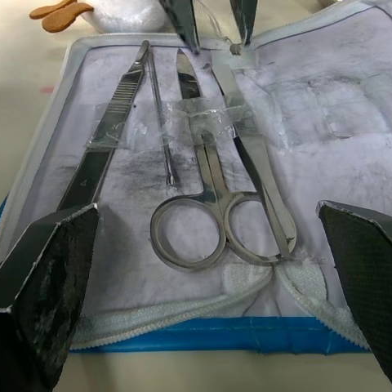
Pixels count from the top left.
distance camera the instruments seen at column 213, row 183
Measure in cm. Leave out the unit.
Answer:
10.9
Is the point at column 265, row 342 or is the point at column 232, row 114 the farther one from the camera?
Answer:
point at column 232, row 114
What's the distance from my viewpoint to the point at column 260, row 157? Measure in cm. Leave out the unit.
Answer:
11.6
